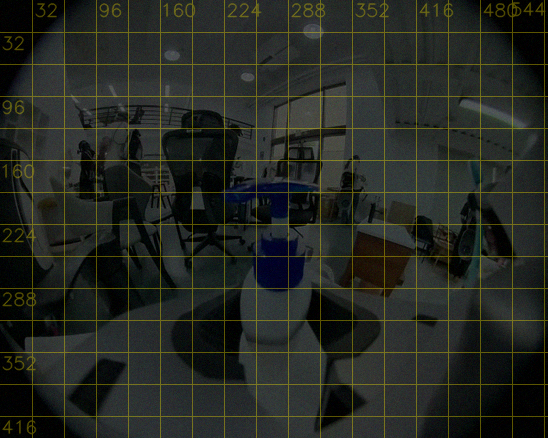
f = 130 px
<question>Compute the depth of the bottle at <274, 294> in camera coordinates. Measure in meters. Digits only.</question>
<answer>0.07</answer>
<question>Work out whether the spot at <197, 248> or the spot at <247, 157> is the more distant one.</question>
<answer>spot at <247, 157></answer>
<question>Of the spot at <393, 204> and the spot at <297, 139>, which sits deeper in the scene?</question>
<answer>spot at <297, 139></answer>
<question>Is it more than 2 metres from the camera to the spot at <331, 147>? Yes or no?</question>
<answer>Yes.</answer>
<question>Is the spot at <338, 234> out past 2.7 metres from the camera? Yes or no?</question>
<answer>No.</answer>
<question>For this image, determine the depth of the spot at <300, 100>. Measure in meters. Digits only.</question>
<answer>4.10</answer>
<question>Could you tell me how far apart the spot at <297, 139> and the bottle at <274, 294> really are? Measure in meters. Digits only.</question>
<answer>5.49</answer>
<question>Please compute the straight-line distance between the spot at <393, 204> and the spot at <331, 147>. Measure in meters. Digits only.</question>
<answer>2.59</answer>
